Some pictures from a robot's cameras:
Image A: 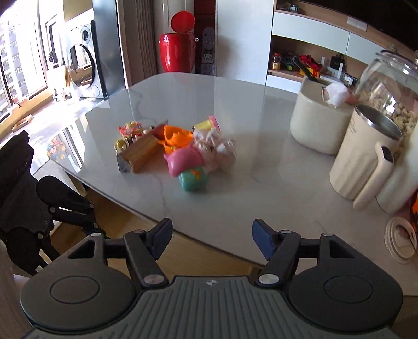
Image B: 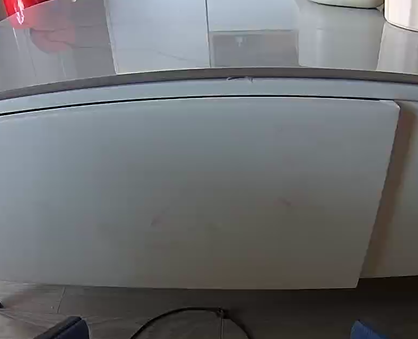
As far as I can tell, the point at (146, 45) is 36 centimetres from the camera.
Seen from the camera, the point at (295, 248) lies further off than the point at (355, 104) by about 8 centimetres.
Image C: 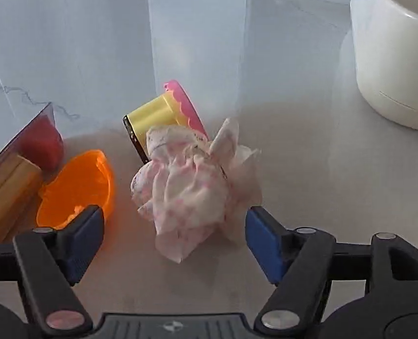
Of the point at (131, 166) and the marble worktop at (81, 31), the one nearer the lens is the point at (131, 166).
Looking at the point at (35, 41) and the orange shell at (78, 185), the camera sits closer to the orange shell at (78, 185).
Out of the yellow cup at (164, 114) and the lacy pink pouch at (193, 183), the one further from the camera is the yellow cup.
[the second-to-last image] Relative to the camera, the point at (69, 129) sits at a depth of 32 centimetres.
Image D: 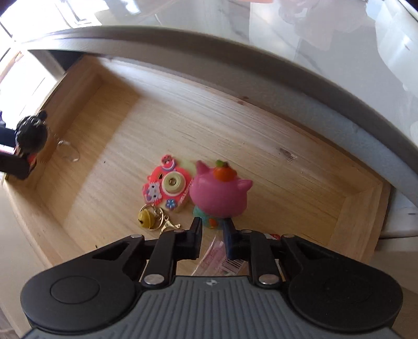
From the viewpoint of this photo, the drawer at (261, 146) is 20 centimetres away.
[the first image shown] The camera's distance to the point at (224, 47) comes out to 128 centimetres.
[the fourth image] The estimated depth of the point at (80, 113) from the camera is 25 centimetres.
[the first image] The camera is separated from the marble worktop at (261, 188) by 27 centimetres.
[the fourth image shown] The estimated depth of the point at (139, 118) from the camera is 24 centimetres.
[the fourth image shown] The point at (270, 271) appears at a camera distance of 6 centimetres.
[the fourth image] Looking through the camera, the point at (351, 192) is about 17 centimetres away.
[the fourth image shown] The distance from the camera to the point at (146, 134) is 23 centimetres.
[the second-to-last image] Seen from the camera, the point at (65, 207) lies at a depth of 20 centimetres.
